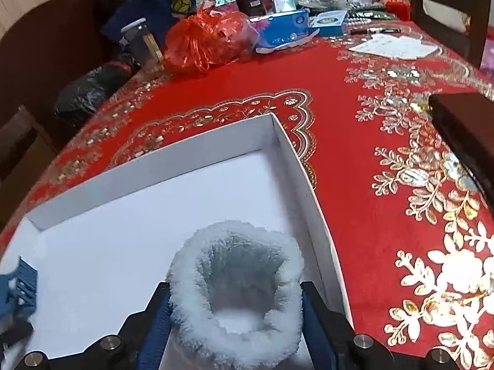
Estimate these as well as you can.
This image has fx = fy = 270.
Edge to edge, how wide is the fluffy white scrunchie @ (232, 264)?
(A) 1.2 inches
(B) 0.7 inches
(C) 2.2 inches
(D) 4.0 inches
C
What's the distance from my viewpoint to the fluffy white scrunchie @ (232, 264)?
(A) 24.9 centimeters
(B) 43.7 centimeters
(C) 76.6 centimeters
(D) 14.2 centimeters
D
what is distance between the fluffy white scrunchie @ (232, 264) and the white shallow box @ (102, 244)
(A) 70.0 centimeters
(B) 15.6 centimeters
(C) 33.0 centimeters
B
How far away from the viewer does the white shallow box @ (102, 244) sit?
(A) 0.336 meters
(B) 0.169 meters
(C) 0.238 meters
C
